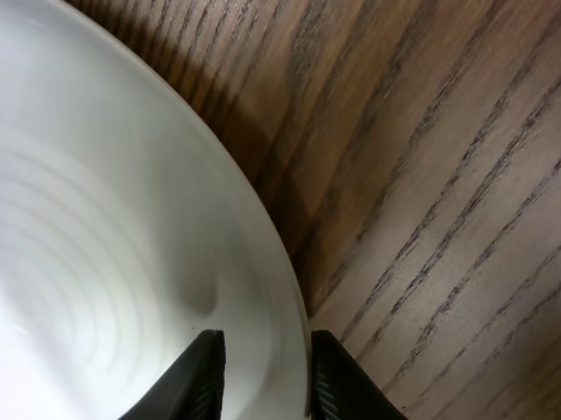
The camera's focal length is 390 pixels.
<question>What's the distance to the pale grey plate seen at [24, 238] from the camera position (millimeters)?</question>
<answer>104 mm.</answer>
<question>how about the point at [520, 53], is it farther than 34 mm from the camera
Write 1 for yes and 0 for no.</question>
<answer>1</answer>
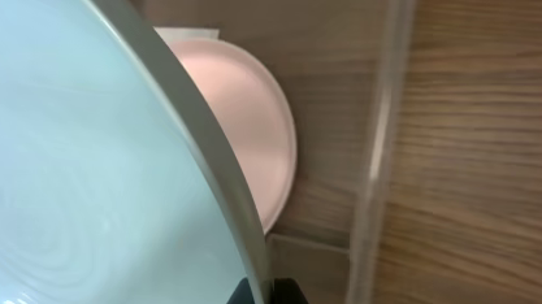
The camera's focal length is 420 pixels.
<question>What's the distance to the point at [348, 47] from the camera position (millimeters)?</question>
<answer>340 mm.</answer>
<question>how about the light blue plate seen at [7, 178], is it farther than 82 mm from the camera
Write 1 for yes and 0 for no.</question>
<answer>1</answer>
